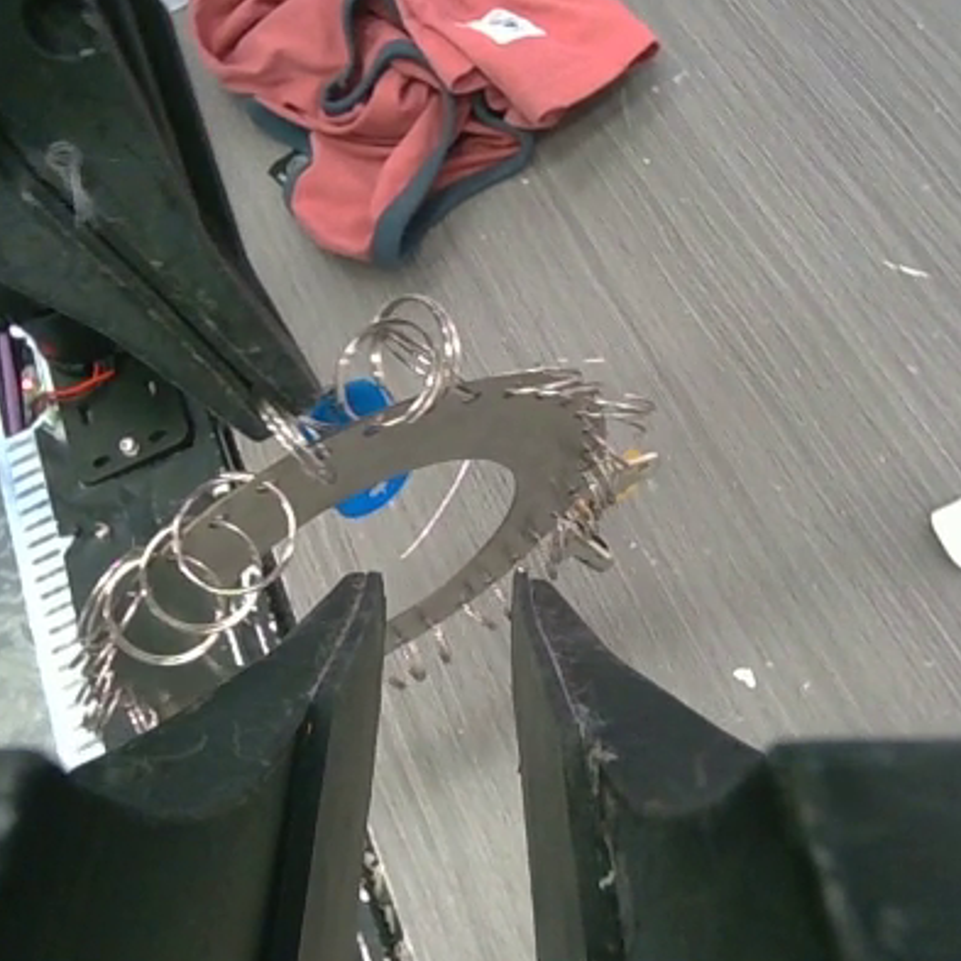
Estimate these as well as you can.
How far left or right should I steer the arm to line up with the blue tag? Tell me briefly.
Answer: For the blue tag: 16mm to the left.
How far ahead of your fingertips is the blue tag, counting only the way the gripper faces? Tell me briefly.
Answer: Approximately 51mm.
